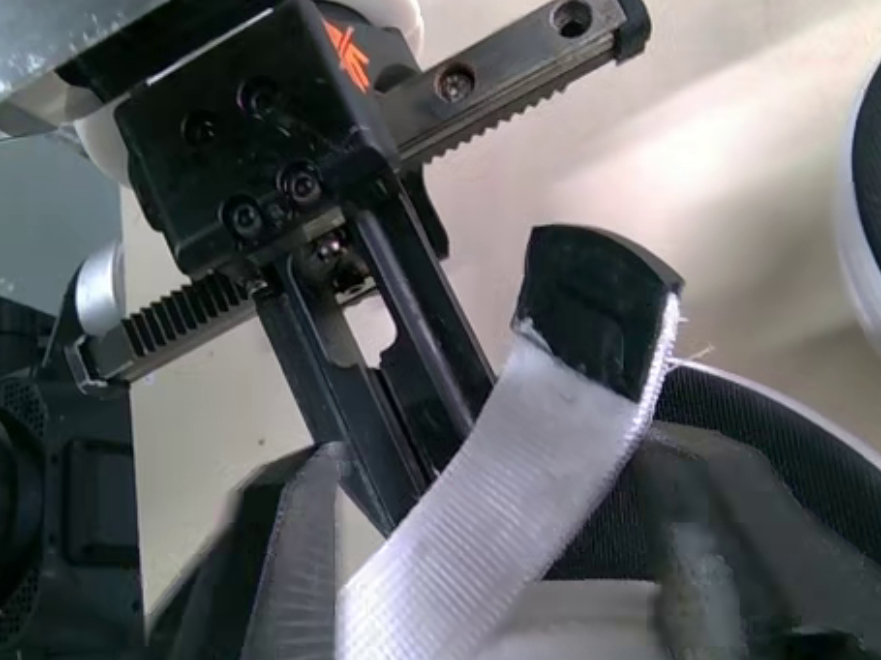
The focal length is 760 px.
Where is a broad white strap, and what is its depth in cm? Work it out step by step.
Location: (548, 448)
Endpoints: (420, 501), (535, 580)
Span in pixels = sqrt((535 - 420)**2 + (580 - 501)**2) = 140 px
Actual span ~ 1.7 cm
Distance = focal length * actual span / span in pixels = 760 * 1.7 / 140 = 9.2 cm
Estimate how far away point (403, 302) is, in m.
0.112
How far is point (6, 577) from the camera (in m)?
0.299
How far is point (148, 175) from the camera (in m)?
0.105
